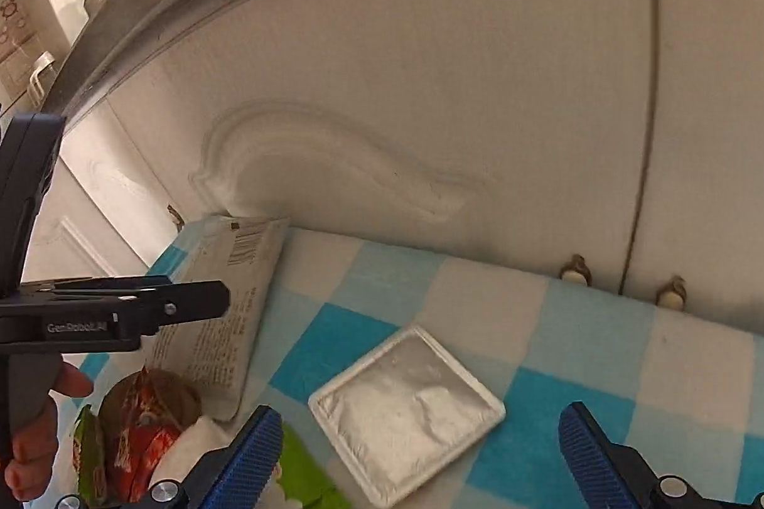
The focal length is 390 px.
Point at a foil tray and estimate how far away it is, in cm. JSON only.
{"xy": [406, 414], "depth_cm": 16.3}
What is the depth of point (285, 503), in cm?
12.9
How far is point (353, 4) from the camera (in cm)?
13.2
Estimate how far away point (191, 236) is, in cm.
30.6
